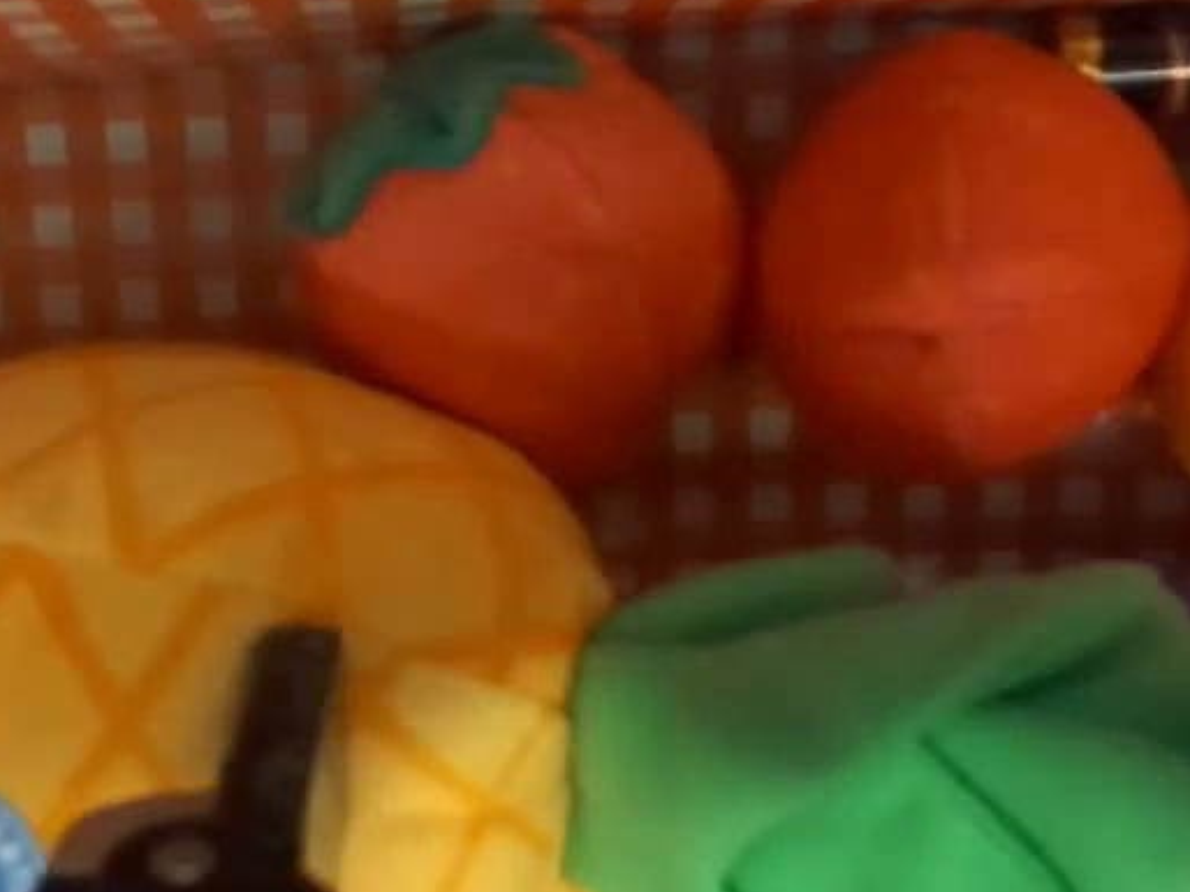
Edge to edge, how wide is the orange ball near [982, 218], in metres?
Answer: ~0.045 metres.
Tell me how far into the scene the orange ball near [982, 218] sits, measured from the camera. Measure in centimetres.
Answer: ~17.9 centimetres.
